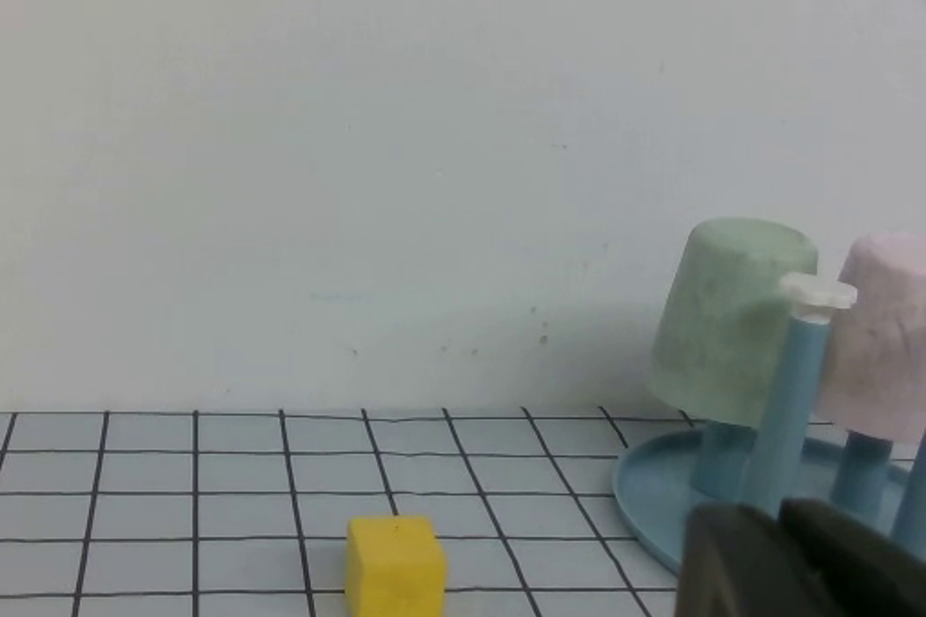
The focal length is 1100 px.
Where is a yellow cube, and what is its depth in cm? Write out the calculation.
Position in the image: (394, 570)
Edges: (347, 577), (443, 577)
Span in pixels = 443 - 347 = 96 px
Real span ≈ 4.0 cm
Depth = focal length * real span / span in pixels = 1100 * 4.0 / 96 = 45.8 cm
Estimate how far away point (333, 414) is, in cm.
64.0
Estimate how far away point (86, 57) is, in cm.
55.2
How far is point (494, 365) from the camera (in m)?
0.651
